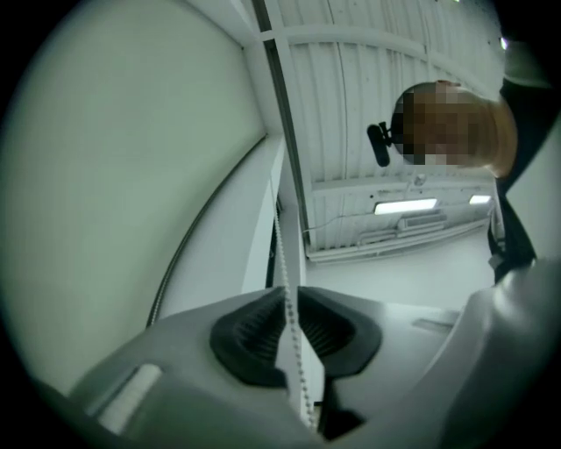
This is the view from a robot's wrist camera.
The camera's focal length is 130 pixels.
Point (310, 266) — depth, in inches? The camera is 98.8 in from point (310, 266).
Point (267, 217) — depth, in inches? The camera is 13.3 in from point (267, 217).
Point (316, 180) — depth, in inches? The camera is 62.7 in from point (316, 180).
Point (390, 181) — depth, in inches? The camera is 54.3 in from point (390, 181).
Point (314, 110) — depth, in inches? The camera is 40.3 in from point (314, 110).
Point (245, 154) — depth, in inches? The camera is 25.0 in from point (245, 154).
